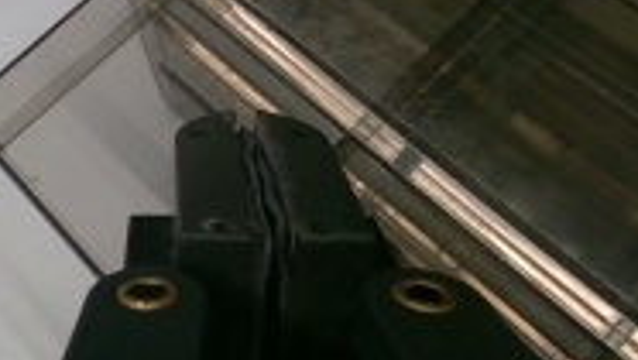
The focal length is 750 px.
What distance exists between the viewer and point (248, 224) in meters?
0.08

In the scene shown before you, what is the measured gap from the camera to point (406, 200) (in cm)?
16.6

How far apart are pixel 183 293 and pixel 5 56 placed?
0.843 ft

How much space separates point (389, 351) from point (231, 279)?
0.063 ft

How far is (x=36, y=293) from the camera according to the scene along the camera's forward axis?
25.8 cm

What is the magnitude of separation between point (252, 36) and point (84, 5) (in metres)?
0.05

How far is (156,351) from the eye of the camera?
6.3cm

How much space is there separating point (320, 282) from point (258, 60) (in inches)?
4.19

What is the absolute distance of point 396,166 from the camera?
166 millimetres

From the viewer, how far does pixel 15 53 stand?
0.29 metres

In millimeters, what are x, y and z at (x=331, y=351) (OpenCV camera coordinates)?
(1, 18, 81)

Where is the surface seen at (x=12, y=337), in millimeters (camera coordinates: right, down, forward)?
(-108, 56, 252)

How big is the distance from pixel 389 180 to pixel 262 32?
4.5 cm

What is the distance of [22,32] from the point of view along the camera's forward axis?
0.969 feet

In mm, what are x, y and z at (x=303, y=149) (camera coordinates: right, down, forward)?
(-2, -4, 99)

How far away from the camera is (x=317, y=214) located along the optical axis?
8.2cm

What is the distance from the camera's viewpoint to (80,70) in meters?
0.20
